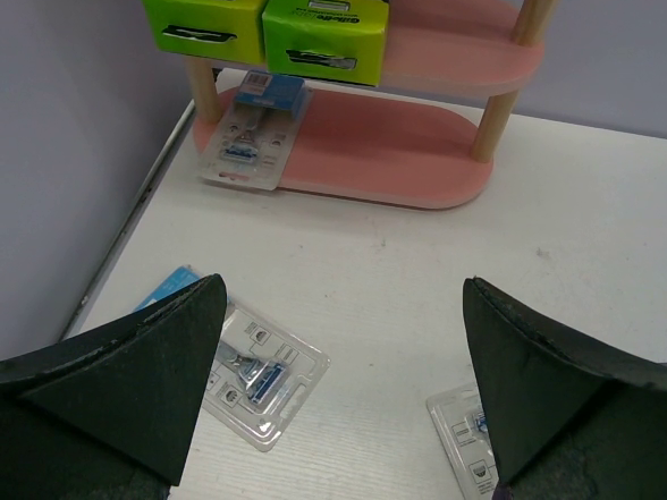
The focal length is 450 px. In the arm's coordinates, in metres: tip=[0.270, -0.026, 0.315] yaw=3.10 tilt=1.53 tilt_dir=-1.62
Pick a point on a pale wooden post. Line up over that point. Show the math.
Pale wooden post: at (528, 24)
Going straight down, the gripper lands at: (327, 457)
Error right in the picture ≈ 0.171 m
Error up in the picture ≈ 0.349 m
Picture right, in the arm's axes = (cos(yaw), sin(yaw)) = (cos(3.10), sin(3.10)) = (-0.999, 0.042)
Picture up, in the arm's axes = (-sin(yaw), cos(yaw)) = (-0.042, -0.999)
Move = error right × picture right + error up × picture up = 0.171 × (-0.999, 0.042) + 0.349 × (-0.042, -0.999) = (-0.185, -0.341) m
Target = tip + move = (0.270, -0.026) + (-0.185, -0.341) = (0.085, -0.367) m
Distance to move = √((-0.185)² + (-0.341)²) = 0.388 m
Already lined up (within 0.02 m)? 0.388 ≥ 0.02, so no
